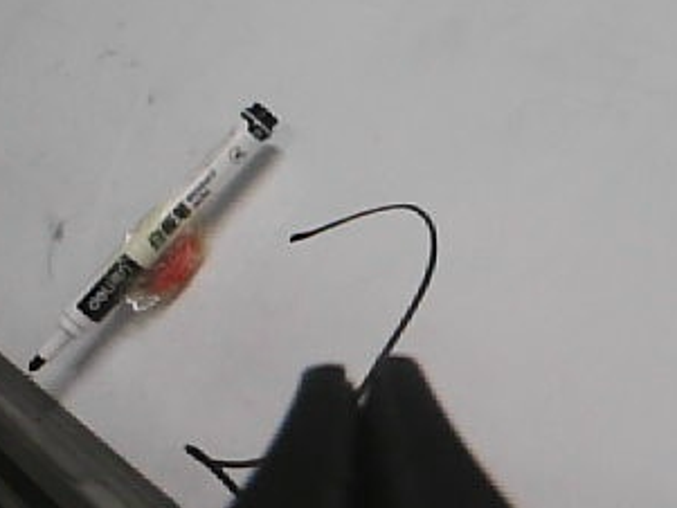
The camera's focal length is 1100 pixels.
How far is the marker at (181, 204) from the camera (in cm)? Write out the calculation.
Real span ≈ 13.9 cm
Endpoints: (29, 369), (269, 110)
Span in the image = √((269 − 29)² + (369 − 110)²) = 353 px
Distance = focal length × real span ÷ span in the image = 1100 × 13.9 ÷ 353 = 43.3 cm
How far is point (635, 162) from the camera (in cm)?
36.1
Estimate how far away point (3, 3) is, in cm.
62.8
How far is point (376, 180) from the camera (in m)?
0.416
